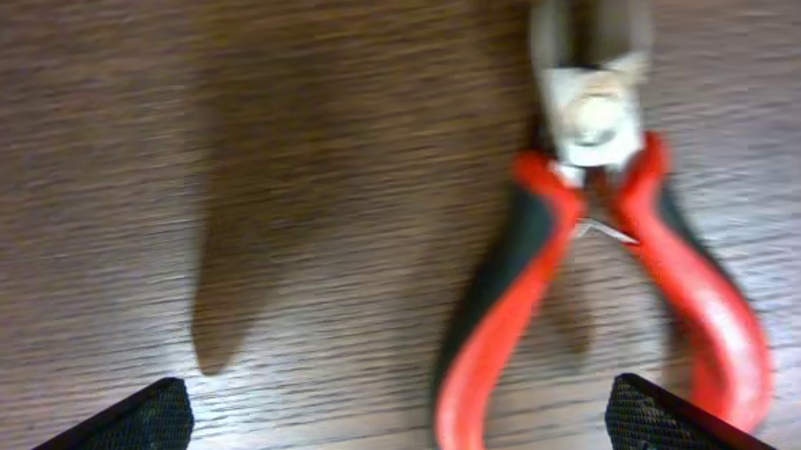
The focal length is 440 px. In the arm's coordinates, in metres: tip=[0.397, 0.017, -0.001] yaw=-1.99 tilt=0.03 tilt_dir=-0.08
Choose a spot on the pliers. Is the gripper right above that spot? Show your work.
Pliers: pixel (588, 72)
Going straight down, the gripper lands at: (399, 371)
Offset right in the picture ~ 0.029 m
Offset up in the picture ~ 0.067 m
Picture right, in the arm's axes = (cos(yaw), sin(yaw)) = (cos(-1.99), sin(-1.99)) = (-0.407, -0.913)
Picture up, in the arm's axes = (-sin(yaw), cos(yaw)) = (0.913, -0.407)
Move = offset right * picture right + offset up * picture up = 0.029 * (-0.407, -0.913) + 0.067 * (0.913, -0.407) = (0.049, -0.054) m
Target = tip + move = (0.397, 0.017) + (0.049, -0.054) = (0.446, -0.037) m
Length of the move = sqrt(0.049**2 + (-0.054)**2) = 0.073 m
Lined up (within 0.02 m)? 0.073 >= 0.02, so no
